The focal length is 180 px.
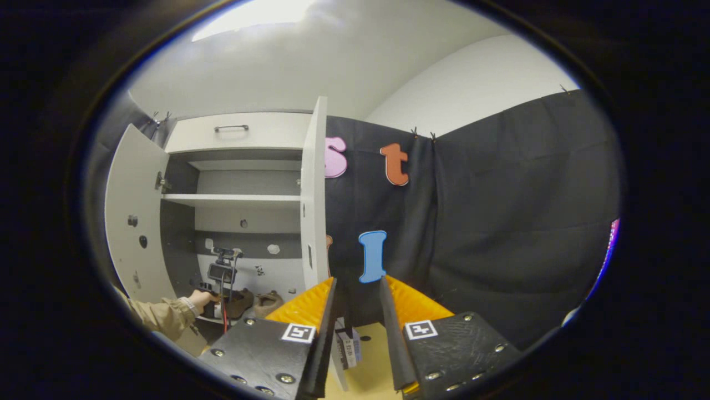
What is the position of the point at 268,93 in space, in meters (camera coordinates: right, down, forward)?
(-0.935, -1.339, 1.381)

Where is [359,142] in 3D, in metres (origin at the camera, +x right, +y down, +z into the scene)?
(0.020, -0.347, 0.834)

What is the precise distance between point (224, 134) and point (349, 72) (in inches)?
62.67

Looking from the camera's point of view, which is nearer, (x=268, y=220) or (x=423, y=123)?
(x=268, y=220)

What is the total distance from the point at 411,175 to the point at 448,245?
0.464m

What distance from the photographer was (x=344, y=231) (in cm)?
72.1

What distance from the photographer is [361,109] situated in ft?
6.524

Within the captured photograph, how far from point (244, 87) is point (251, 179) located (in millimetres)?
1483

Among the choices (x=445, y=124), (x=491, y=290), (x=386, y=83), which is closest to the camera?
(x=491, y=290)

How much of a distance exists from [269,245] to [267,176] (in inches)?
13.24

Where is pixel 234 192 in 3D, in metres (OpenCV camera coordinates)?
(-0.511, -0.056, 0.626)

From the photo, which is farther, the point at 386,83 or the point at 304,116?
the point at 386,83

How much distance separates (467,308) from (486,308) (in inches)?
4.17

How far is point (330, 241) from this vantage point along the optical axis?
69.6 centimetres

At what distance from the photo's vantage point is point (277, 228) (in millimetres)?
699

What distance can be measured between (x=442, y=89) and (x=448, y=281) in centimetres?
160.3

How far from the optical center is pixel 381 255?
77.2 centimetres

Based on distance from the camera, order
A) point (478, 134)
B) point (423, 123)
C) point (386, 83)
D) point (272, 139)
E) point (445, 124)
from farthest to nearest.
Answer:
point (386, 83)
point (423, 123)
point (445, 124)
point (478, 134)
point (272, 139)

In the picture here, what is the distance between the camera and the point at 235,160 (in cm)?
49.0

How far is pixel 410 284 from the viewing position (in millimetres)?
806

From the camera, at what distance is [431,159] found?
101.7 cm

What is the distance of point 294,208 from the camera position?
69.5 cm

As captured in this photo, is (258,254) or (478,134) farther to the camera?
(478,134)
